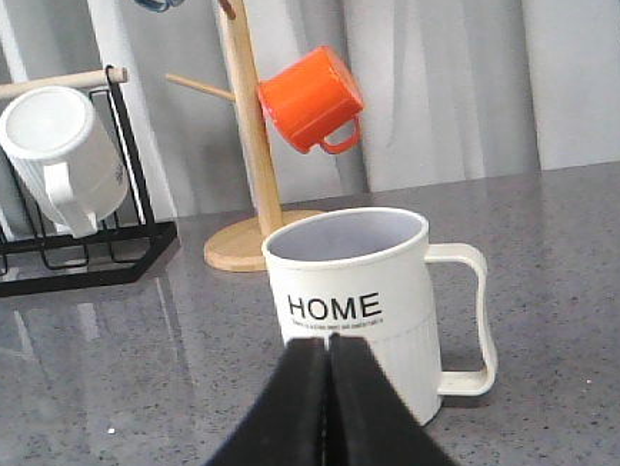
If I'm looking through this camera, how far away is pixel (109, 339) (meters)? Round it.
Approx. 0.52 meters
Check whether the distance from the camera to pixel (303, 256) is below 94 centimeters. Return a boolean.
True
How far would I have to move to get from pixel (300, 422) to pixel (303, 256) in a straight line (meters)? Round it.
Approx. 0.30 meters
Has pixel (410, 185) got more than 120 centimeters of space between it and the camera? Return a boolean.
False
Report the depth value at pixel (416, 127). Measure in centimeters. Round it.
Approx. 75 centimeters
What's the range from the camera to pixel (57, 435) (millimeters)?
Approx. 403 millimeters
